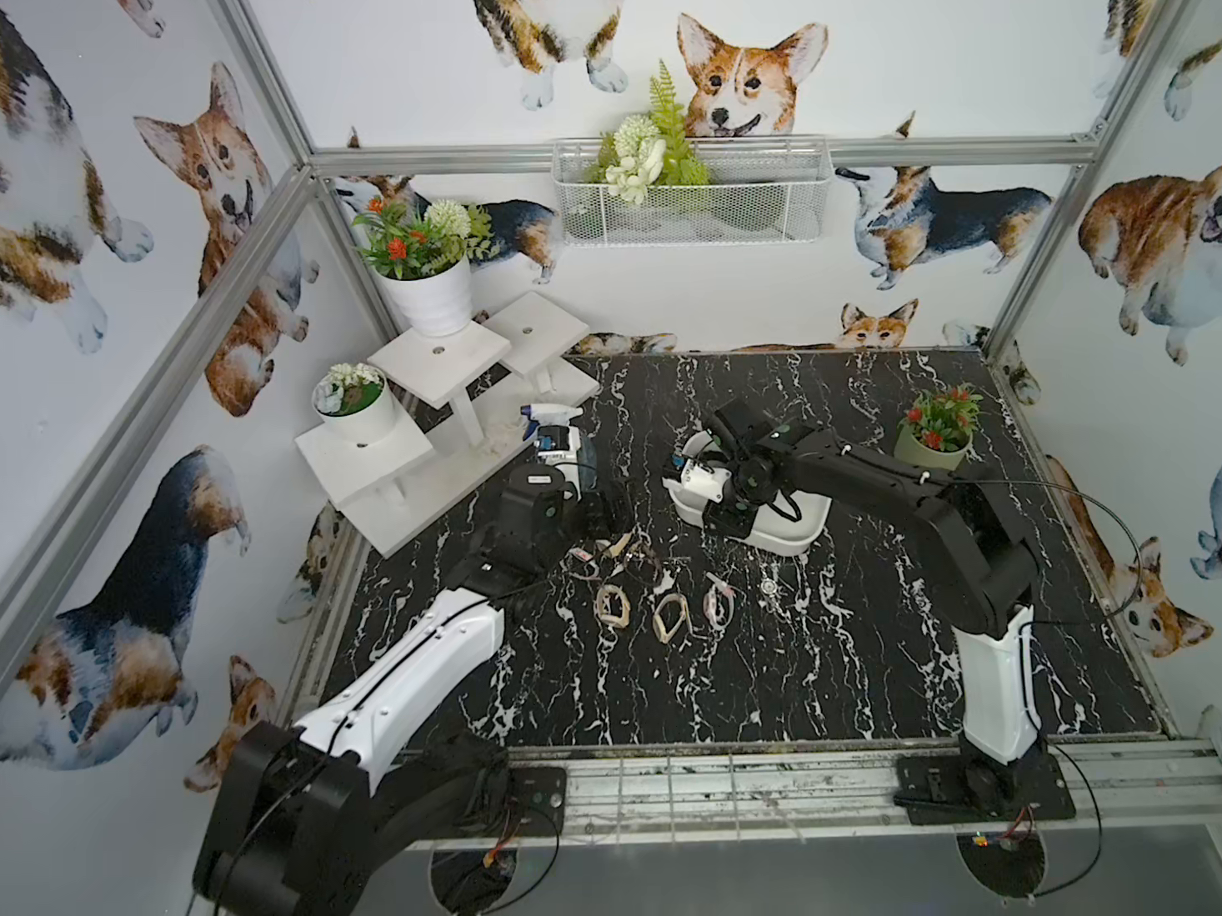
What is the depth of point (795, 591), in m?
0.928
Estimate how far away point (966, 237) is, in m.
1.099
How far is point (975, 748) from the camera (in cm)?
66.5
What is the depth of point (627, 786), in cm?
76.8
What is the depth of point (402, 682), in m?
0.485
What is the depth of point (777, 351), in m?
1.287
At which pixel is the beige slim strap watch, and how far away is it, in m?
(666, 634), 0.857 m
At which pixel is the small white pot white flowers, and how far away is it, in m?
(354, 401), 0.859 m
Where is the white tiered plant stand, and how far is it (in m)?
(468, 393), 1.013 m
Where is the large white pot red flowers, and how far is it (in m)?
(422, 260), 0.861 m
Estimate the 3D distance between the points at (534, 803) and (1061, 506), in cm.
95.0
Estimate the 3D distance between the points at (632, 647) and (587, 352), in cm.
61.4
